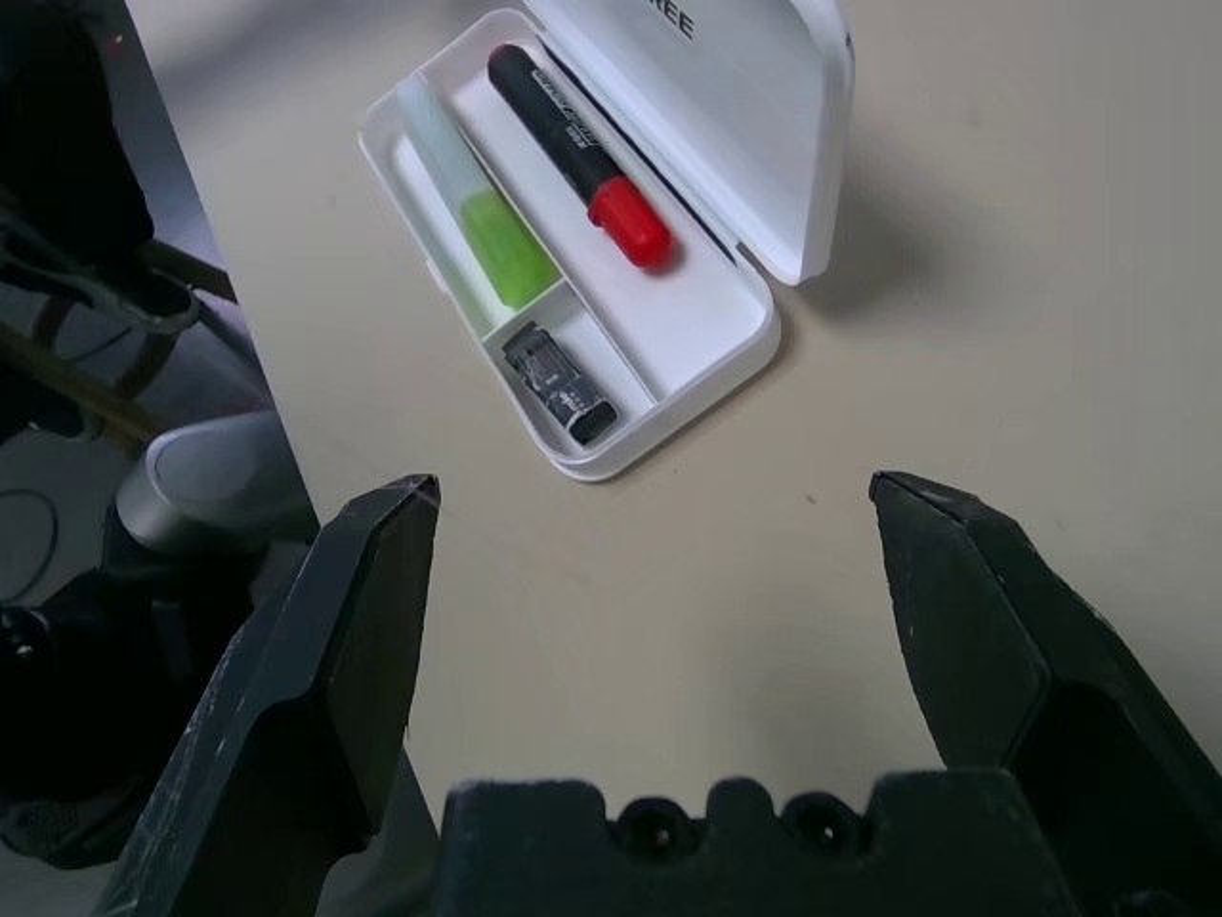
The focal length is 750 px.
- Is the little dark block at (558, 384) more than 4 cm wide, edge to edge?
- No.
- Guess how far the little dark block at (558, 384) is from the lens. No need to be exact.
- Approx. 24 cm.
